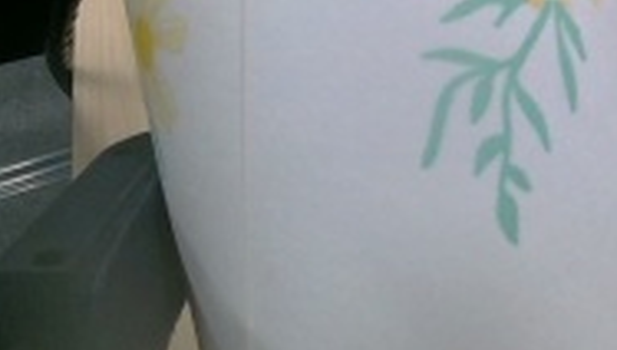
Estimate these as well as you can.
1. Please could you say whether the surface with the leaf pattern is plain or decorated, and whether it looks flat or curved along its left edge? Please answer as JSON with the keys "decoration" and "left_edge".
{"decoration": "decorated", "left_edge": "curved"}
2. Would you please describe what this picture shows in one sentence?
A close-up of a pale, curved surface printed with green leaves and yellow flowers, with a dark grey piece beside it on the left.
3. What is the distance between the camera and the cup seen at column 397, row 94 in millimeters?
54
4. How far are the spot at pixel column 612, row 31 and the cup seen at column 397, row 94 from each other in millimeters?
20
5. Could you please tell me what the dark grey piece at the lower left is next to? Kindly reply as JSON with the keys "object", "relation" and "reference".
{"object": "dark grey piece", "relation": "next to", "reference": "white curved object with a floral print"}
